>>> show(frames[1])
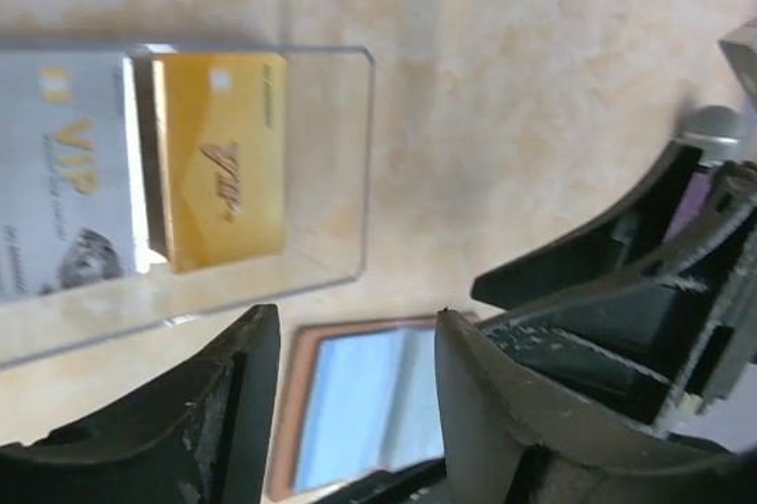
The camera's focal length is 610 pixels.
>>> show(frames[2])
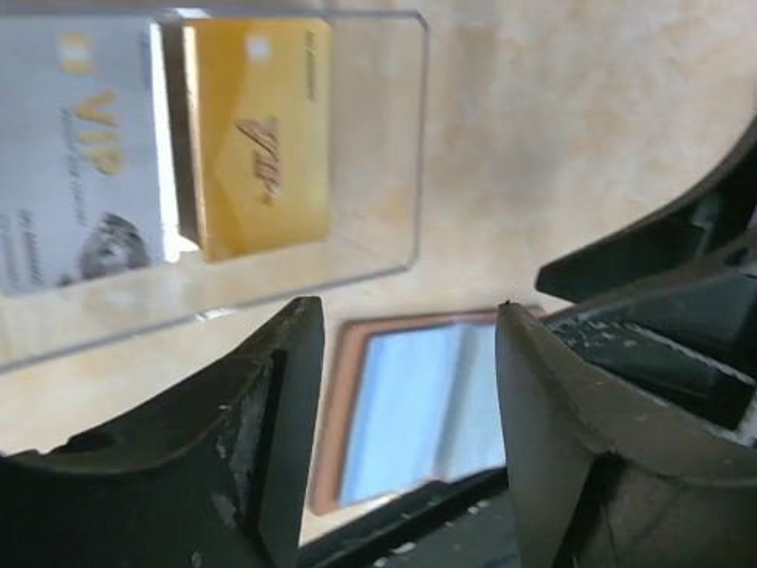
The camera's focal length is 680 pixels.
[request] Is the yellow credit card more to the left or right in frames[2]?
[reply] left
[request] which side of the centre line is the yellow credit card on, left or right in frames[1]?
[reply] left
